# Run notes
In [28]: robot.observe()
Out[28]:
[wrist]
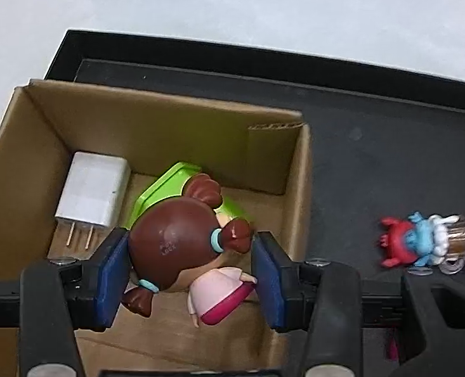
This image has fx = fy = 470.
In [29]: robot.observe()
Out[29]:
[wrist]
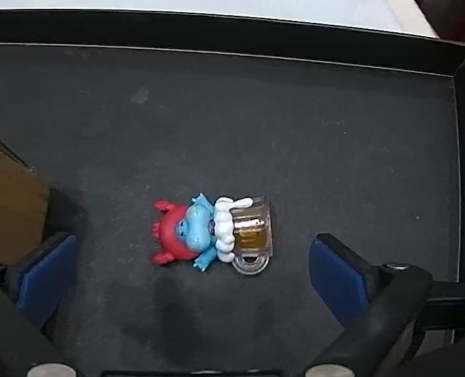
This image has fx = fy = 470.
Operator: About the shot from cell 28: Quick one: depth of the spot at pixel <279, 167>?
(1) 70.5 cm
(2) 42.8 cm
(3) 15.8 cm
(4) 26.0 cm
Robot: (4) 26.0 cm
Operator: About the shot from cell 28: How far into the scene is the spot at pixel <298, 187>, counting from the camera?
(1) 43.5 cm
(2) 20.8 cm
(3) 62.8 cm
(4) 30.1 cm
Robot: (2) 20.8 cm
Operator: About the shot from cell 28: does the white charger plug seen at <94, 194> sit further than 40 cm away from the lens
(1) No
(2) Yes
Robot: (1) No
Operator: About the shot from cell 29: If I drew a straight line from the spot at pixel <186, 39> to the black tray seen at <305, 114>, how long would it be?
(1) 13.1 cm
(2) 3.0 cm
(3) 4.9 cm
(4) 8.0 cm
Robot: (4) 8.0 cm
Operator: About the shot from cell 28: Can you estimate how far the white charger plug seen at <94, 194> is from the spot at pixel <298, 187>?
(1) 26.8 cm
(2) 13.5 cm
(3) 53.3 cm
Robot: (2) 13.5 cm
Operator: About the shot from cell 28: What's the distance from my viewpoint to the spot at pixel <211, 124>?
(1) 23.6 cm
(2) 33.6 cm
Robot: (1) 23.6 cm
